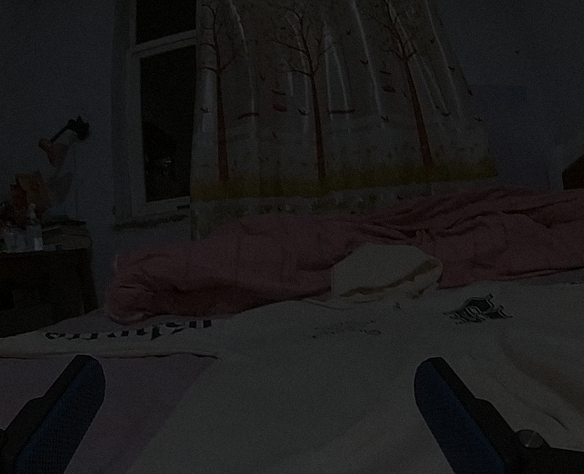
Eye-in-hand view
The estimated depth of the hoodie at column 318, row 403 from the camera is 30.0 cm.
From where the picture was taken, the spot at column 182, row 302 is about 83.6 cm away.
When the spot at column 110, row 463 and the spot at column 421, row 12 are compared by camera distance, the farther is the spot at column 421, row 12.
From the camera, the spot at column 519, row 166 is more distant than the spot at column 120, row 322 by 72.1 cm.
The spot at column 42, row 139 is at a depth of 138.4 cm.
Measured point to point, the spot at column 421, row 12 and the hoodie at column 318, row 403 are 186.6 cm apart.
